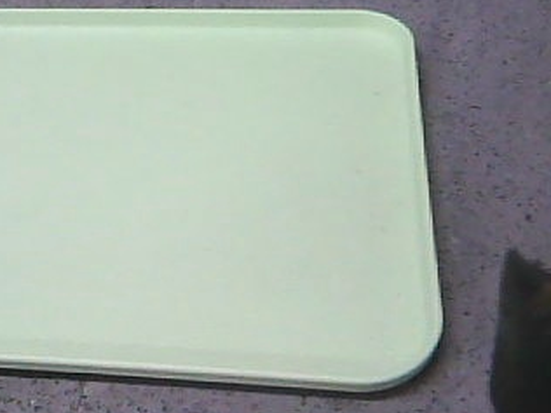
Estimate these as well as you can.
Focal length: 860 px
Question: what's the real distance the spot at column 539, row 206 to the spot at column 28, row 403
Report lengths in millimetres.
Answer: 245 millimeters.

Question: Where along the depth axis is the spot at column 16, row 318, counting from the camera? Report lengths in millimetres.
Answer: 373 millimeters.

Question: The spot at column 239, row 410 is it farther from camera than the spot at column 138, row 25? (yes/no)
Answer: No.

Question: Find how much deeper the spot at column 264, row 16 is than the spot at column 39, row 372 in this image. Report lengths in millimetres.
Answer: 170 millimeters.

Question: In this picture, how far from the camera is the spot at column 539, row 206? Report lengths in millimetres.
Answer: 418 millimeters.

